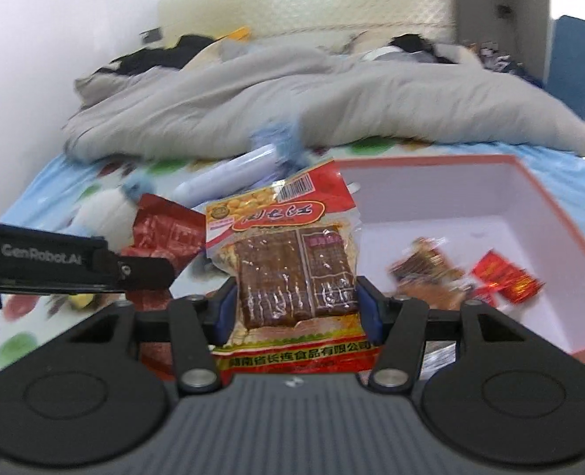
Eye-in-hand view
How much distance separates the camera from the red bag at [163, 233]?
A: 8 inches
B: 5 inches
A: 8 inches
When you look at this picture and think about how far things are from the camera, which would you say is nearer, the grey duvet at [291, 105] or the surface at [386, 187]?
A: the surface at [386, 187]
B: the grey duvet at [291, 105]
A: the surface at [386, 187]
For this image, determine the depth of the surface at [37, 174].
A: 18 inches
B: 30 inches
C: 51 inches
C: 51 inches
